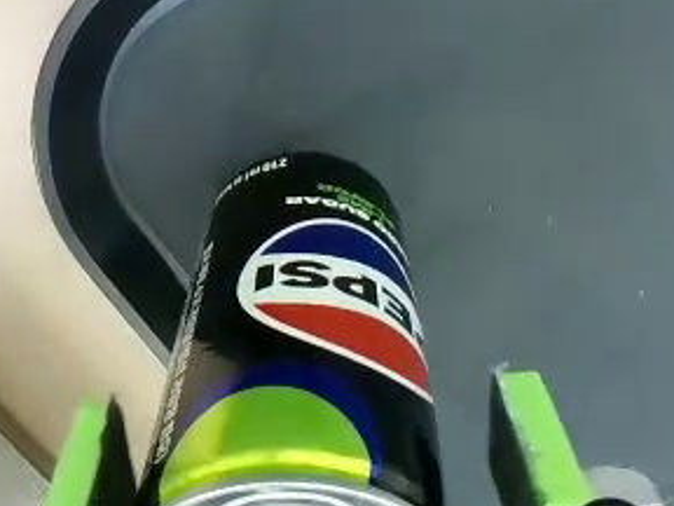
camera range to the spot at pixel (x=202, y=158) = 21.4 cm
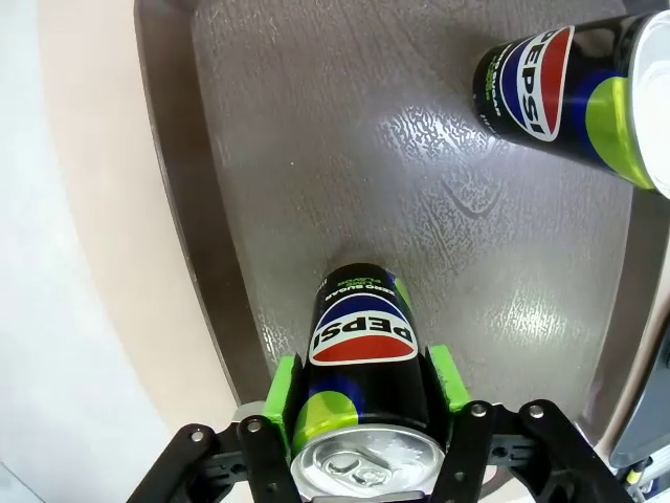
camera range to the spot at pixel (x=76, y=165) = 18.1 cm
